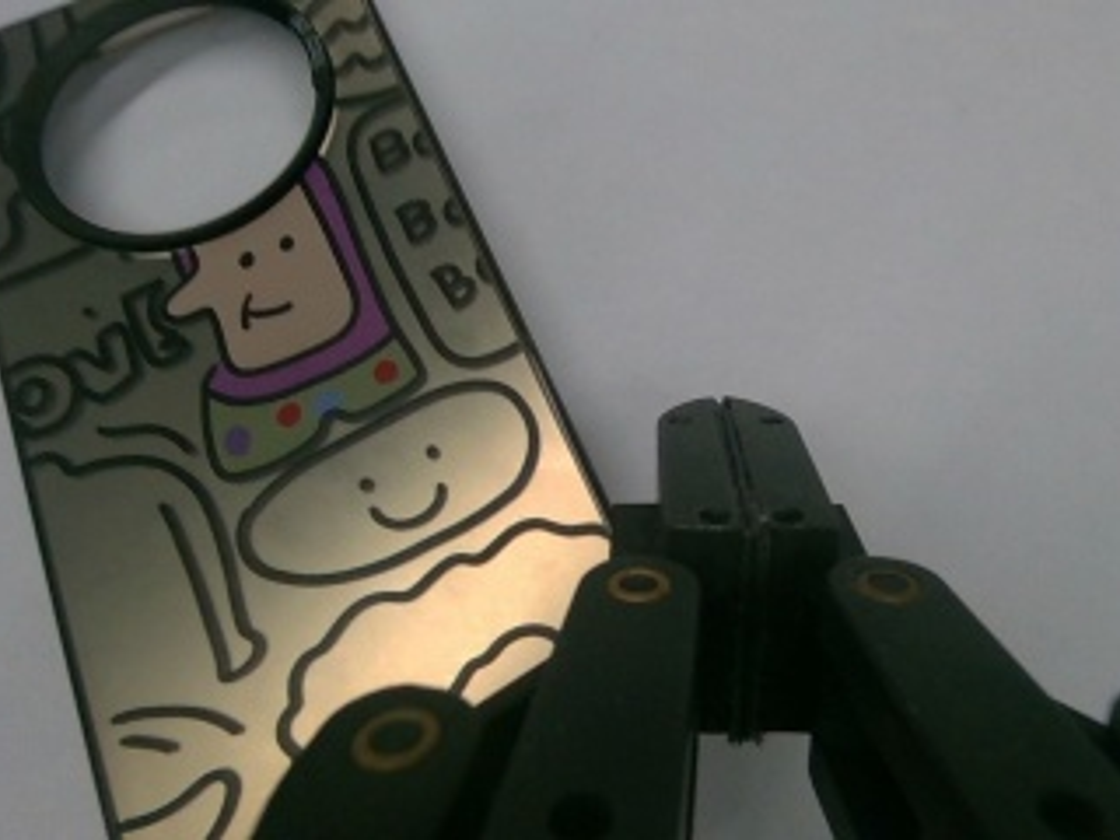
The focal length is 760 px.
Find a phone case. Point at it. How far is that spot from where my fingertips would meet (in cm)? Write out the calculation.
Where the fingertips would meet: pixel (705, 470), depth ≈ 11.4 cm
Phone case: pixel (316, 505), depth ≈ 11.2 cm
Forward = object depth - fingertip depth = 11.2 - 11.4 = -0.2 cm
Right of the fingertips ≈ -5.8 cm
Down from the fingertips ≈ 0.5 cm
Straight-line distance = √(forward² + right² + down²) = √((-0.2)² + (-5.8)² + 0.5²) = 5.8 cm
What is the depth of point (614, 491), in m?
0.12
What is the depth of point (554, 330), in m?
0.13
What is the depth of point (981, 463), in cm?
12.1
